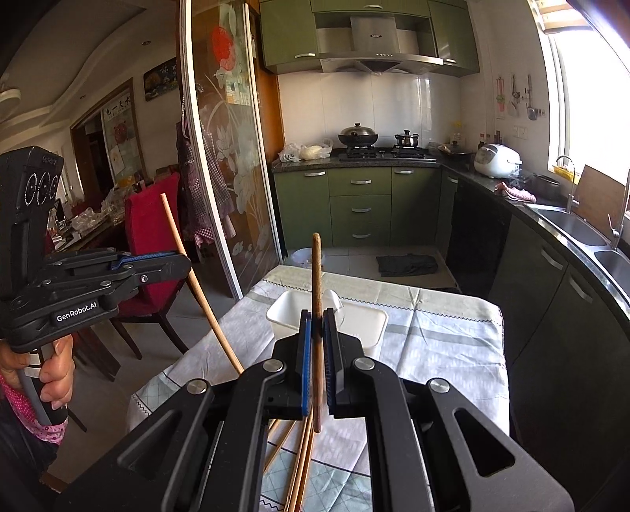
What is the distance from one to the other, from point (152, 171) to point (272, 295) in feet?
9.066

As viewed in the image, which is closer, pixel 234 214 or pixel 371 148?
pixel 234 214

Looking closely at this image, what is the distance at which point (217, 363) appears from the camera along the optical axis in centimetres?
41.1

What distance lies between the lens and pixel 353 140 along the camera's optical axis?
5.514 ft

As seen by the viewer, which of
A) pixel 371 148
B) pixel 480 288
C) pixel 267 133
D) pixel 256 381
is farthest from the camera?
pixel 371 148

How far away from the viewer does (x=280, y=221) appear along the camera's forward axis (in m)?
1.942

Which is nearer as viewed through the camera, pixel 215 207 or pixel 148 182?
pixel 215 207

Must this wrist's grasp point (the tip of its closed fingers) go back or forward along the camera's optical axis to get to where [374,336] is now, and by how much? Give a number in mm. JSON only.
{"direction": "forward", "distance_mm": 124}

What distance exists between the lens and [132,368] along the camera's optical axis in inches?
46.32

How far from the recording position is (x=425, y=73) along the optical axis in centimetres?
153.7

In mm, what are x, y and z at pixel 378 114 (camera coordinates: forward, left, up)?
(1830, -588, 1307)

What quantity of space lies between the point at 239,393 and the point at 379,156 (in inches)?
74.66

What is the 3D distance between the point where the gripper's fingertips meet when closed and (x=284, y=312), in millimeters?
191

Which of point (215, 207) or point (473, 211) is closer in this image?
point (215, 207)

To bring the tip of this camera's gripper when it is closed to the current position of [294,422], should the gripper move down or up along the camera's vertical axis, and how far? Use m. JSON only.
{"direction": "down", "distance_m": 0.207}

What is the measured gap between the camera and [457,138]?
1693 millimetres

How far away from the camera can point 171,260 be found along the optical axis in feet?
0.494

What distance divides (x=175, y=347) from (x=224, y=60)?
1.748 metres

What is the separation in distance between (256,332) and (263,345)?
0.041 m

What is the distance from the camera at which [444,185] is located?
152.6cm

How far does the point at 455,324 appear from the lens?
42.4 centimetres

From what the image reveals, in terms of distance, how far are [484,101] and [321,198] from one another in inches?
66.06

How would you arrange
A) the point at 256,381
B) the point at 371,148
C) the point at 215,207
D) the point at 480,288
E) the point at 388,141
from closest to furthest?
the point at 256,381 < the point at 215,207 < the point at 480,288 < the point at 371,148 < the point at 388,141

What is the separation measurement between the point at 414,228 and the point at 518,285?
113.1 cm

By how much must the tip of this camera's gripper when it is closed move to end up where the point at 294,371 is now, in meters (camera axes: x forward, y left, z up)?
(-0.051, 0.007, -0.002)

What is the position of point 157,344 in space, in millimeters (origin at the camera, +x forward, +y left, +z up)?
(1366, 1085, -590)

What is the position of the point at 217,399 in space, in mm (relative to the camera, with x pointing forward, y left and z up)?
(66, 32, -46)
